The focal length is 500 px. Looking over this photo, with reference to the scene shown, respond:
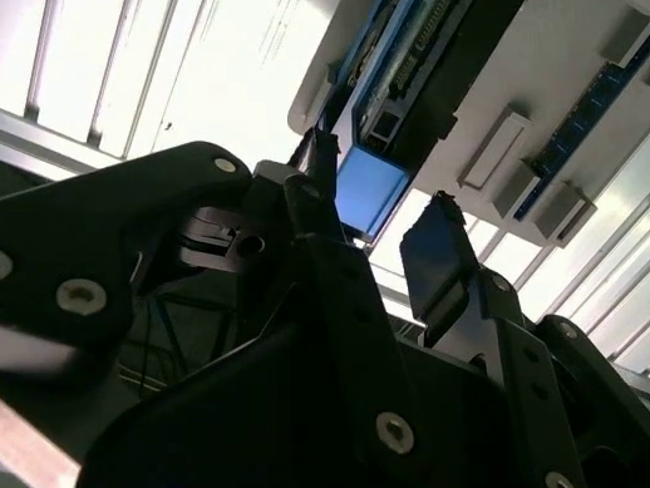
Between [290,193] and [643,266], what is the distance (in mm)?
362

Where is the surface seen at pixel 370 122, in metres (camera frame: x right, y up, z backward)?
(0.015, 0.039, -0.156)

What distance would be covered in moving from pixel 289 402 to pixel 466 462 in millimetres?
27

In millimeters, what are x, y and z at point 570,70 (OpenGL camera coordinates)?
(147, 104, -286)

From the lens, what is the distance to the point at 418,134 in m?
0.157

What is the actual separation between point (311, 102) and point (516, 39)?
12.5cm

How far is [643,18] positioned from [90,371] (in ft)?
1.026

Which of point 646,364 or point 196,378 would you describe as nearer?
point 196,378

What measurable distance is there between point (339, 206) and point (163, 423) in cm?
11.3

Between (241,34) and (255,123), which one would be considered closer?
(241,34)

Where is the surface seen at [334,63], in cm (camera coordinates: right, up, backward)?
(0.6, 10.7, -29.1)

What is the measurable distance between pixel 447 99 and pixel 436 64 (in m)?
0.011

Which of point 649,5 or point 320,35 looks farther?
point 320,35

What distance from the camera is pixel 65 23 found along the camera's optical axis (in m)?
0.290

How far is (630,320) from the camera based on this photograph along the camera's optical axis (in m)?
0.397

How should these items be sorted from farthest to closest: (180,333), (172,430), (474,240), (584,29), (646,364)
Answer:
(180,333) > (646,364) > (474,240) > (584,29) > (172,430)

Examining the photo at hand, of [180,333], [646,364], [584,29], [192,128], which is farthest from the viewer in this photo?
[180,333]

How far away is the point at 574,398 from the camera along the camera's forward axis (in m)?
0.101

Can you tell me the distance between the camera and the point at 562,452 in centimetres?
7.3

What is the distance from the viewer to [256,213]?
0.353ft

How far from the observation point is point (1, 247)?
2.63 inches

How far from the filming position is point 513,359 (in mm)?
89

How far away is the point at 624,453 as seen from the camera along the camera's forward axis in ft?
0.294
